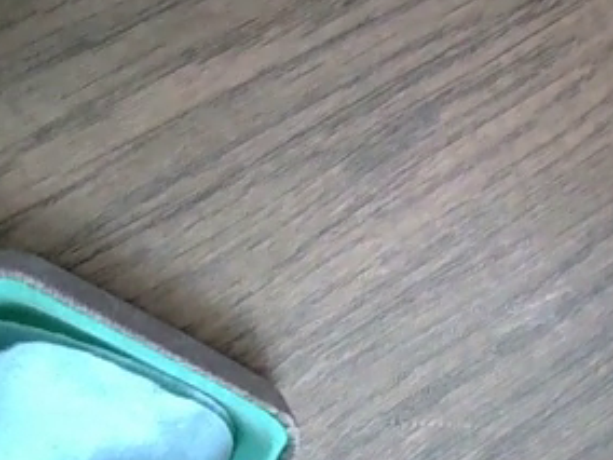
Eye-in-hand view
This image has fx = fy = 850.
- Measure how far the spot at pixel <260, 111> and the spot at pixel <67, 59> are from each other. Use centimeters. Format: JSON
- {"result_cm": 3.4}
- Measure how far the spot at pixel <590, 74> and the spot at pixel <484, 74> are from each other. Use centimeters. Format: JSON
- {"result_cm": 2.4}
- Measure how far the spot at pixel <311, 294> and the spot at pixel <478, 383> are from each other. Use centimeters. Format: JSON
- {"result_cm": 4.5}
